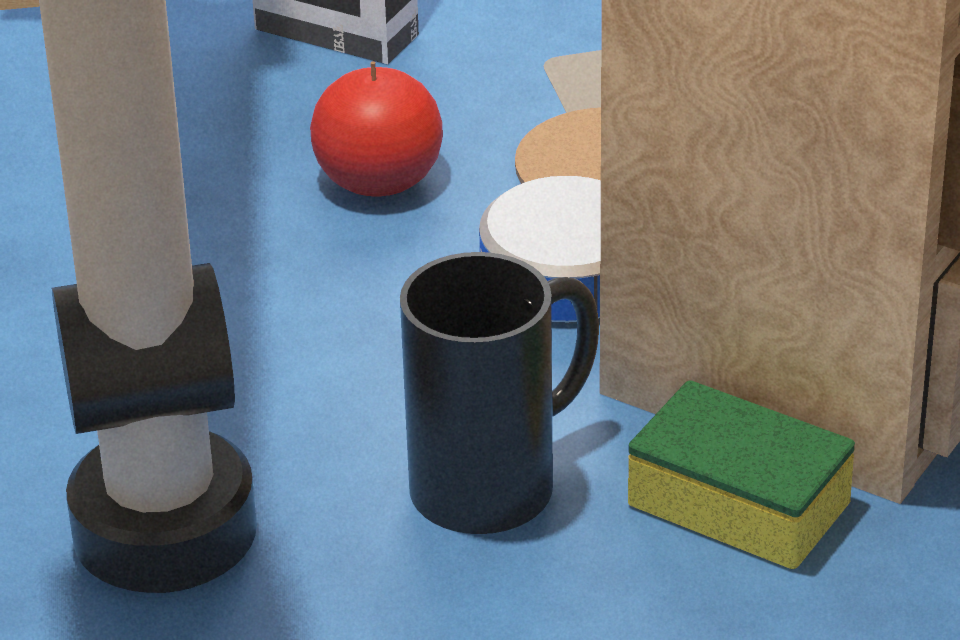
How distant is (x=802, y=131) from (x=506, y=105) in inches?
14.77

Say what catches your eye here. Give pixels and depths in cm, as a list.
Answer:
- sponge (740, 473): 119.8 cm

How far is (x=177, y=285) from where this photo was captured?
44.28 inches

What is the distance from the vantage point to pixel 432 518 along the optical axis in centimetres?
123.0

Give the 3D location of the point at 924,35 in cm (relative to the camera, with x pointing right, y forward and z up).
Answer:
(17.6, 109.3, 11.3)

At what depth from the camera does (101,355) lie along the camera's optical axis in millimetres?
1131

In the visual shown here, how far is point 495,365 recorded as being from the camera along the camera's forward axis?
1.170 metres

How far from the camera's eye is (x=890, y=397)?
1.204 metres

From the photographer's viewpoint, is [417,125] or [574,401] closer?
[574,401]

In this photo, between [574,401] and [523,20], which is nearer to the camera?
[574,401]

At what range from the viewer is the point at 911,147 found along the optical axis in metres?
1.126

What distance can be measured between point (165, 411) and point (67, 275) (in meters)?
0.256

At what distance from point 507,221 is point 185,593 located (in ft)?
0.884

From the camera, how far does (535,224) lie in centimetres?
135.3

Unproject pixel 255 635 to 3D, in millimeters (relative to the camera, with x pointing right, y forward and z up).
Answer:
(-96, 1177, -134)

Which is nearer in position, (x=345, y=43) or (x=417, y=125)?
(x=417, y=125)

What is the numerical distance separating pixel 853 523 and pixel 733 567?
0.202 ft

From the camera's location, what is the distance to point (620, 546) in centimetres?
121.7
